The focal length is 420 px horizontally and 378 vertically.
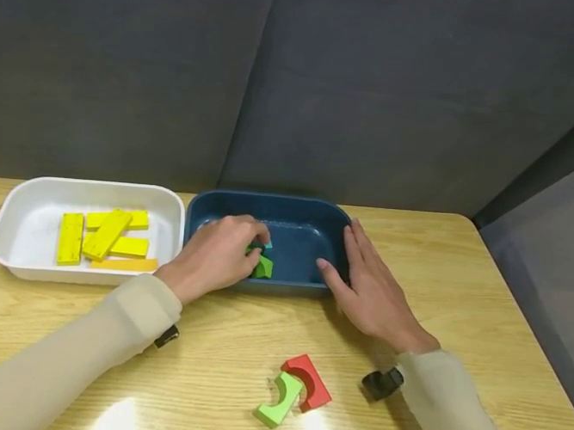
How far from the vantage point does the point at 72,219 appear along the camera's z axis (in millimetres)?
576

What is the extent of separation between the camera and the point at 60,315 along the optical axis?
0.50m

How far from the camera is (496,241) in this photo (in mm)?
817

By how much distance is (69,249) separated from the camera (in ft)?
1.79

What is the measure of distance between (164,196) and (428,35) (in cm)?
41.5

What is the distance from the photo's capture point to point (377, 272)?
56.7cm

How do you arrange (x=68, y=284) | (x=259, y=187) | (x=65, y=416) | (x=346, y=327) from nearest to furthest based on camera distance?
(x=65, y=416), (x=68, y=284), (x=346, y=327), (x=259, y=187)

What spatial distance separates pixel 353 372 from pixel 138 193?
0.40 m

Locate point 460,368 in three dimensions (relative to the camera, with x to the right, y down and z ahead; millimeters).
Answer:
(169, 169, 475)

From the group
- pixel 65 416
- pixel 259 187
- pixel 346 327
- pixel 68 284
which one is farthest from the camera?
pixel 259 187

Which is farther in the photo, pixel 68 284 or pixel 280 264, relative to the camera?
pixel 280 264

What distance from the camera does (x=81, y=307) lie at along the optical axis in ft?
1.70

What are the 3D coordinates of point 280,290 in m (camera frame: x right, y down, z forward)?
(-0.011, 0.116, 0.606)

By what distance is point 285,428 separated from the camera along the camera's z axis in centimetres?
49.9

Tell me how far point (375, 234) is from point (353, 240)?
128mm

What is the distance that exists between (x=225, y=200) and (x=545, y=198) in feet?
1.60

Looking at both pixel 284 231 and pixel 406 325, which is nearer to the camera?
pixel 406 325

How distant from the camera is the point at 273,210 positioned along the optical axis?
66.0 cm

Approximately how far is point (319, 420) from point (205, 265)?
9.53 inches

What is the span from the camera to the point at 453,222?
805 millimetres

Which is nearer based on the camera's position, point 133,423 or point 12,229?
point 133,423

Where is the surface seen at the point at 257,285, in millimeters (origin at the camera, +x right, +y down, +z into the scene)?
(-43, 107, 594)

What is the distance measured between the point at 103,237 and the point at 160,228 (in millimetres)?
94
